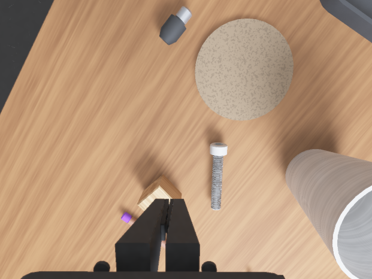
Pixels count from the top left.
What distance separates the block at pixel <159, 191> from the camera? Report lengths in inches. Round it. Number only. 9
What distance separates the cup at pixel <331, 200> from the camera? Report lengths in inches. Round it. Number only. 6
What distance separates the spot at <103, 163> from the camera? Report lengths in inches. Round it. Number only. 10
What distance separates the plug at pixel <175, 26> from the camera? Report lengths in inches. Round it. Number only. 8
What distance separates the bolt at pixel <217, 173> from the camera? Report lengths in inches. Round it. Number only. 9
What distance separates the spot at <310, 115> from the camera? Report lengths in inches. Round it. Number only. 9
